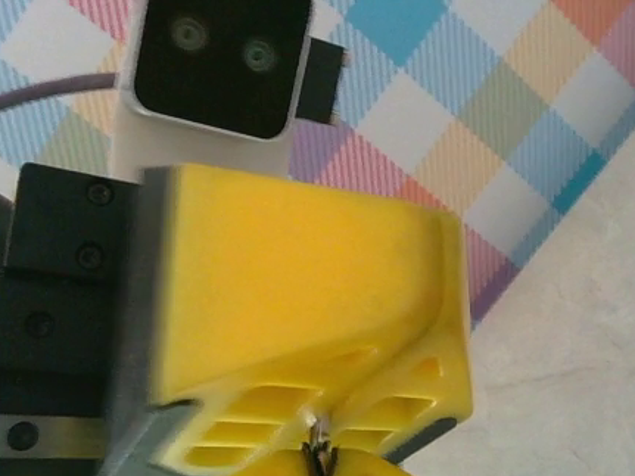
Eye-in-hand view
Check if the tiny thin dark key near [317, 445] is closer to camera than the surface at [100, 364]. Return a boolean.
true
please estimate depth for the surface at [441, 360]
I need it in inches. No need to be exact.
3
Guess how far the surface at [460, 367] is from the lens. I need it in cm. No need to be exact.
8
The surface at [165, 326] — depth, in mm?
73
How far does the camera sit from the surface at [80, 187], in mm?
126
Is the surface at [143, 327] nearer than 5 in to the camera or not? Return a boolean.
true
